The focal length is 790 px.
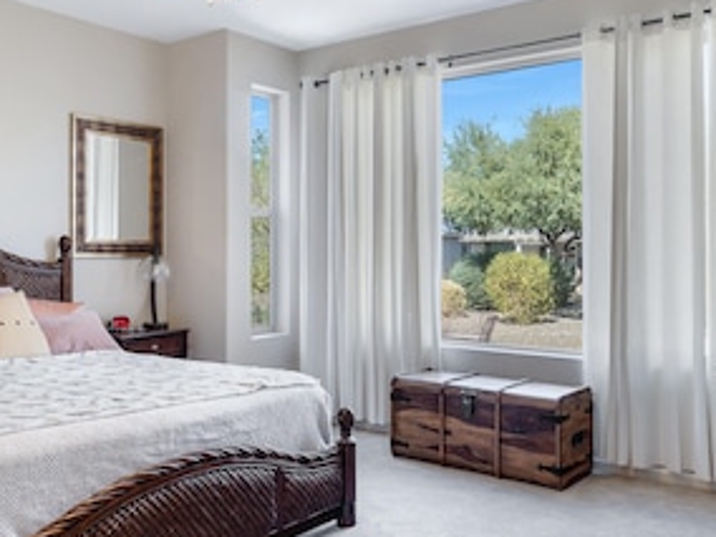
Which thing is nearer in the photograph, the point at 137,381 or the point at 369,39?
the point at 137,381

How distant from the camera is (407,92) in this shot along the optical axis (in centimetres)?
519

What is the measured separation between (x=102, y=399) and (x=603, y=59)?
330 cm

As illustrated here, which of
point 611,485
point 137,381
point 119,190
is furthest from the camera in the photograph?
point 119,190

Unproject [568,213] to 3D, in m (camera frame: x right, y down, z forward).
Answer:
(1.24, -0.34, 4.95)

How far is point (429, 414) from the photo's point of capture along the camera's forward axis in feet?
15.3

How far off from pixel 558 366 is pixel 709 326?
36.5 inches

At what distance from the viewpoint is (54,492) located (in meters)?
2.28

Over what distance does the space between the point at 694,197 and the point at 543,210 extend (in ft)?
3.14

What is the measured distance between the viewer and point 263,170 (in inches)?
223

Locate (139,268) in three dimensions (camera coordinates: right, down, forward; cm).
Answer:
(-153, 0, 534)

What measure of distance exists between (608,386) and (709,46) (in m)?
1.84

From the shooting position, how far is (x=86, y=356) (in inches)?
156

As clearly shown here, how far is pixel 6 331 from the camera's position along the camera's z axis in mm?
3788

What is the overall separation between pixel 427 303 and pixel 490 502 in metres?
1.49

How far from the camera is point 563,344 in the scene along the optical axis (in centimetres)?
497

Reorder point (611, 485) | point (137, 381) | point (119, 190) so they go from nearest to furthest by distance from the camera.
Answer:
point (137, 381)
point (611, 485)
point (119, 190)

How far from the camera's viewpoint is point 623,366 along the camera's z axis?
4514 millimetres

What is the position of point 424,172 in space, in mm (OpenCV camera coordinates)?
(403, -614, 5131)

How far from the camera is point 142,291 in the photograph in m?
5.36

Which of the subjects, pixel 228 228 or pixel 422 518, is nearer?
pixel 422 518

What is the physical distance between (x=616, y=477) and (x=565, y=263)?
127 cm

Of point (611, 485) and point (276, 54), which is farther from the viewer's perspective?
point (276, 54)
